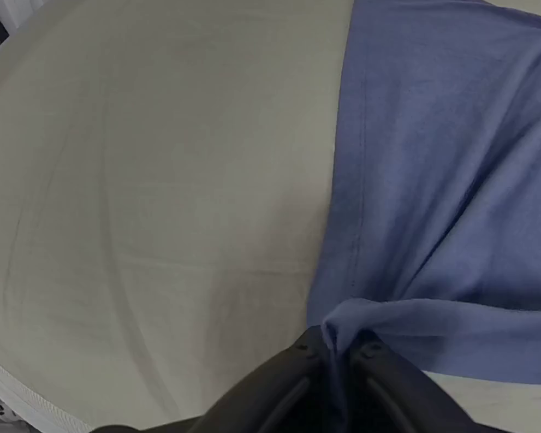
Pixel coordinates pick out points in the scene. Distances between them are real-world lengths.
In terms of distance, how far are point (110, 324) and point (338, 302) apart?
127 millimetres

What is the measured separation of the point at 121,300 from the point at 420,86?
0.845 ft

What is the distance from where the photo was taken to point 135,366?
0.147m

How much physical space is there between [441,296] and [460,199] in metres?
0.062

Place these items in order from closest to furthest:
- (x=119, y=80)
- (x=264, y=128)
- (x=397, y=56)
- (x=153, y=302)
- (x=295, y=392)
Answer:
1. (x=295, y=392)
2. (x=153, y=302)
3. (x=264, y=128)
4. (x=397, y=56)
5. (x=119, y=80)

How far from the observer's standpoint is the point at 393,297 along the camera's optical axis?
0.466 ft

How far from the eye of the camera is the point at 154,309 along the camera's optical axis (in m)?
0.160

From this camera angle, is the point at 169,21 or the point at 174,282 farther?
the point at 169,21

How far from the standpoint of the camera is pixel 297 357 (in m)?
0.090

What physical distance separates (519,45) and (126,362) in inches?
17.44

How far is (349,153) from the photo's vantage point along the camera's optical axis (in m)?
0.188

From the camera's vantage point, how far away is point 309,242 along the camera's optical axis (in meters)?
0.165

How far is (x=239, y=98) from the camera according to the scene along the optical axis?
0.226 metres

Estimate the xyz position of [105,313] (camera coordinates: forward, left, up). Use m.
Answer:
(0.163, 0.098, -0.055)

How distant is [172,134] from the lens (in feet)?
0.717

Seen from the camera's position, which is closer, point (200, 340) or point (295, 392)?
point (295, 392)

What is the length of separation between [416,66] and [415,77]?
16 mm

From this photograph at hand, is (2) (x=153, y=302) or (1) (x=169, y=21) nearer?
(2) (x=153, y=302)

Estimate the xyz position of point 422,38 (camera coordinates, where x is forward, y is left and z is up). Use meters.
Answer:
(0.243, -0.141, 0.177)

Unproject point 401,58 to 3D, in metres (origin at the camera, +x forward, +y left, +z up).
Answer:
(0.229, -0.109, 0.139)

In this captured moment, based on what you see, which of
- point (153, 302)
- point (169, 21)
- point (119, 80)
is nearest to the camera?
point (153, 302)

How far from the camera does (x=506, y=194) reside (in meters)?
0.148

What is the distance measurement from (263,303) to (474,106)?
21.1cm
